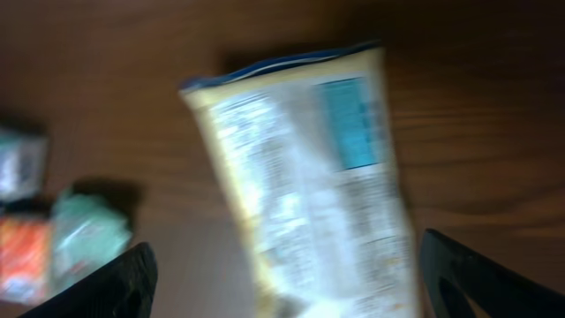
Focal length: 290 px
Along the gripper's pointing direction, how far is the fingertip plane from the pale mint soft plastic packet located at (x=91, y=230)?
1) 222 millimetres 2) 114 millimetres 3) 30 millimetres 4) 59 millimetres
2)
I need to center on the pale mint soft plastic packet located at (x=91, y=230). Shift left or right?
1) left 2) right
1)
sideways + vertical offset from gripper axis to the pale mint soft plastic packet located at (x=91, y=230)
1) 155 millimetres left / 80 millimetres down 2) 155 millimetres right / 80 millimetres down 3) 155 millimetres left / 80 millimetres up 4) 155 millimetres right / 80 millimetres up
1)
